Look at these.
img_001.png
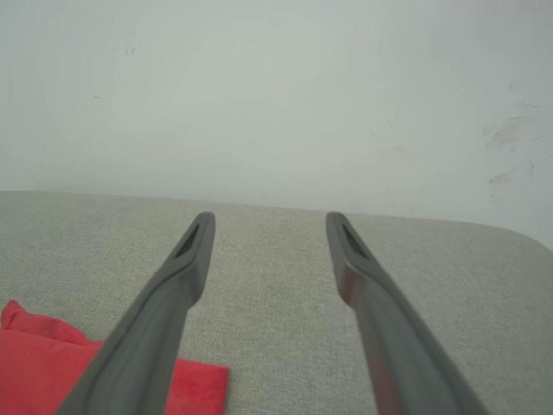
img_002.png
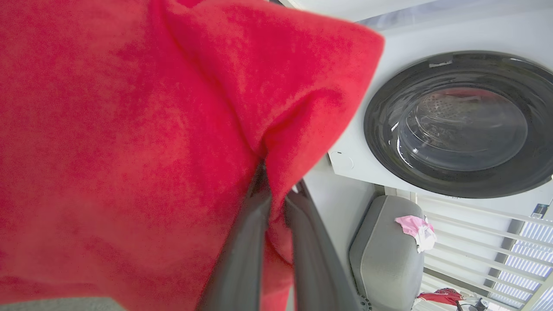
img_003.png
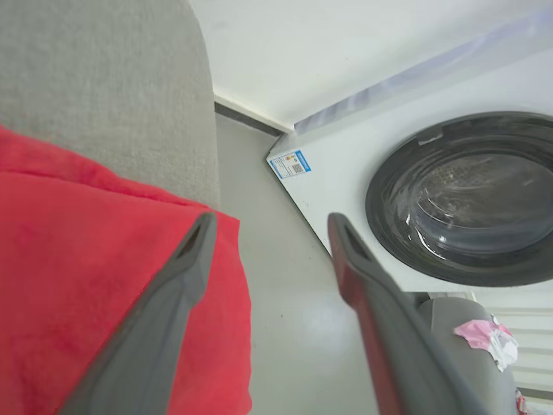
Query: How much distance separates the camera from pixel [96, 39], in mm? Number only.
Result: 183
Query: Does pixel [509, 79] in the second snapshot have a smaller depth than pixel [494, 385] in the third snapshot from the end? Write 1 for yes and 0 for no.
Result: 0
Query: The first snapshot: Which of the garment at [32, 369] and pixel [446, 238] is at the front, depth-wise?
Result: garment at [32, 369]
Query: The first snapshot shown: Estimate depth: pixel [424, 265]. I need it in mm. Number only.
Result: 354
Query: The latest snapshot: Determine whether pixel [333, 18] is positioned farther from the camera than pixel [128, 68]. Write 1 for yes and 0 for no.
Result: 1
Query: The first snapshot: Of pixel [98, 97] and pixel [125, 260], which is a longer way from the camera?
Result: pixel [98, 97]
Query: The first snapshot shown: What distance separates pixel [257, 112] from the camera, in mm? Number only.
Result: 569
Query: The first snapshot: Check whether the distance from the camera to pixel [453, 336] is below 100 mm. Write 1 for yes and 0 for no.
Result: 0
